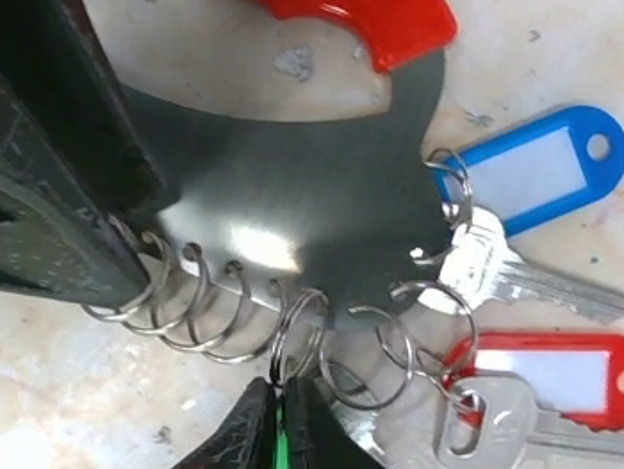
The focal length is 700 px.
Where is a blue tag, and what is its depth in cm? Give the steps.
Pixel: (537, 173)
Opposite edges: (531, 123), (568, 212)
Size in pixels = √((568 − 531)² + (212 − 123)²) = 96 px
Real size ≈ 2.2 cm
Distance from the camera = focal length × real size ÷ size in pixels = 700 × 2.2 ÷ 96 = 16.0 cm
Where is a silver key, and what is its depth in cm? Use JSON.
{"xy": [517, 432], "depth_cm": 16.0}
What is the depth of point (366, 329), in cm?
15.9
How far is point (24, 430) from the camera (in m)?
0.160
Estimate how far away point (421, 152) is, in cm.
15.8
